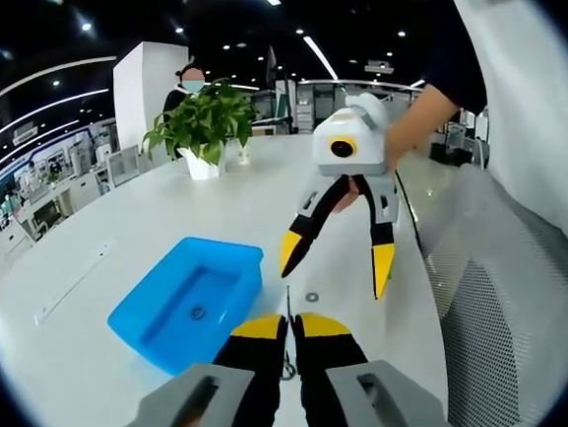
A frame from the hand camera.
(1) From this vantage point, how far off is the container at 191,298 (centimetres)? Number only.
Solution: 23.0
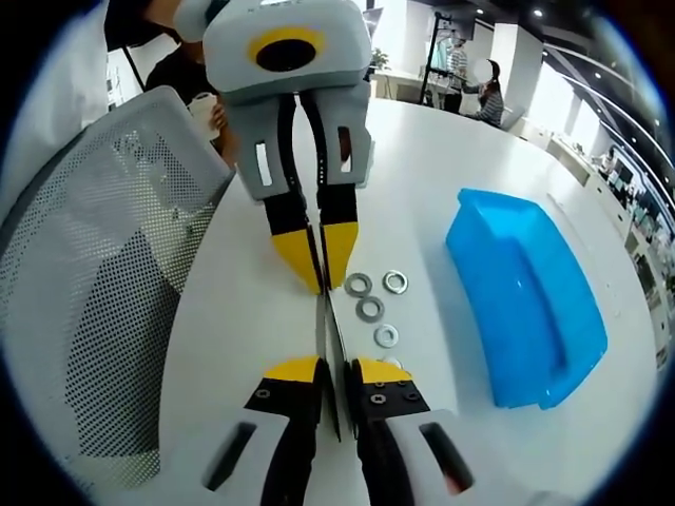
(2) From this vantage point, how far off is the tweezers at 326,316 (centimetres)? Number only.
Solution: 14.0
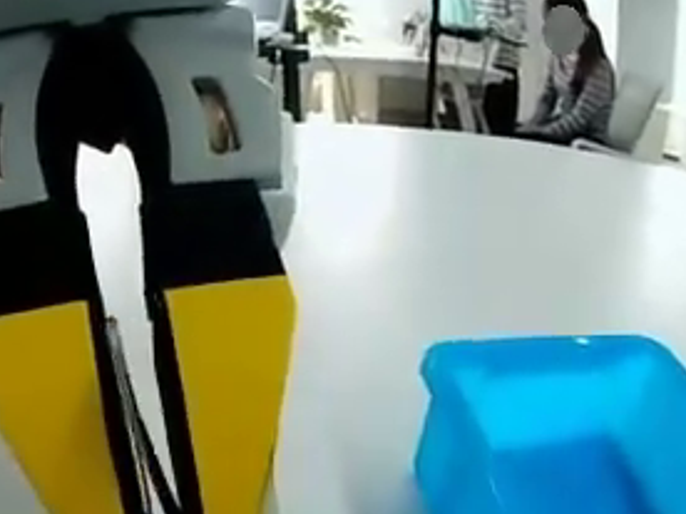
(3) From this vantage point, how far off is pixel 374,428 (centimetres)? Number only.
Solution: 21.2
